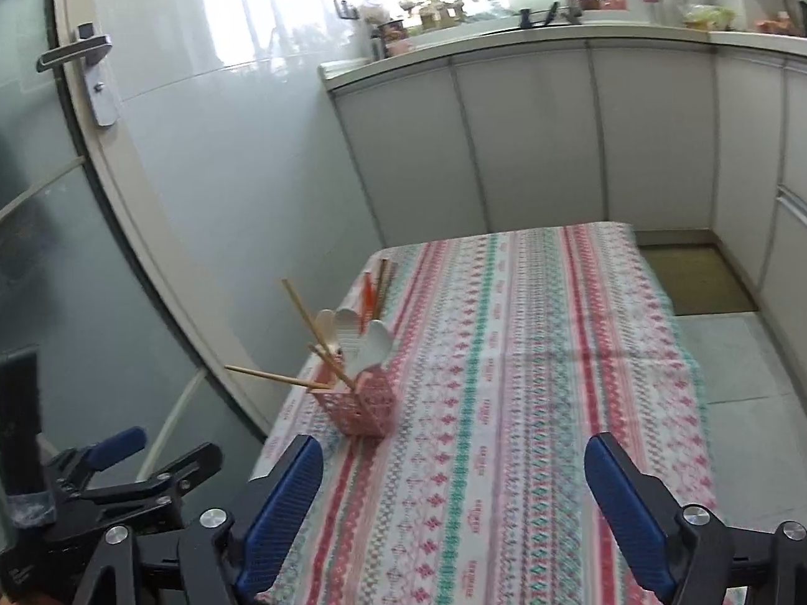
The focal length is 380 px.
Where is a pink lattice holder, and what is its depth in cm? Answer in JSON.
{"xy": [364, 413], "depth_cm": 46.1}
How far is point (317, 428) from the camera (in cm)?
52.7
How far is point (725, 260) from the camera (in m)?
1.095
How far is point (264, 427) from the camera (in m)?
0.600
